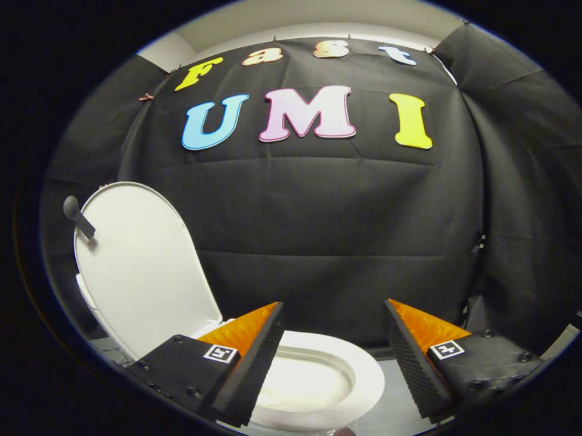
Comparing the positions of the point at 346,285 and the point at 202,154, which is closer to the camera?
the point at 346,285

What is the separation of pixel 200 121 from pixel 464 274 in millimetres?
1408

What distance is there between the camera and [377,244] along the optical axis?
0.635m

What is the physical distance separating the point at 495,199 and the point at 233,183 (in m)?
1.049

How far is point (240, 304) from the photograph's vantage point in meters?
0.713

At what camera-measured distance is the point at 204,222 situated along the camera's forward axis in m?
0.739

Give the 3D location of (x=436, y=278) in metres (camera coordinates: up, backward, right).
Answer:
(-0.275, -0.588, 0.554)

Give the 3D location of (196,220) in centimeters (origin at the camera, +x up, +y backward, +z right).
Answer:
(-0.6, -74.5, -38.9)

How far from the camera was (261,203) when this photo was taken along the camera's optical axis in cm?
70.6

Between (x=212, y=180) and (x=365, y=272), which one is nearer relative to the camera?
(x=365, y=272)

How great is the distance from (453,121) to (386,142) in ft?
1.340

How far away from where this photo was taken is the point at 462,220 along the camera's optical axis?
570 mm

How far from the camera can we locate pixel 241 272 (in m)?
0.711

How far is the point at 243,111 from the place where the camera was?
2.398ft

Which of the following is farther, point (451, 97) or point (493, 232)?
point (451, 97)

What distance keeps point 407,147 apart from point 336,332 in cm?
88.7

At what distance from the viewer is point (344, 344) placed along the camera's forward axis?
14.36 inches
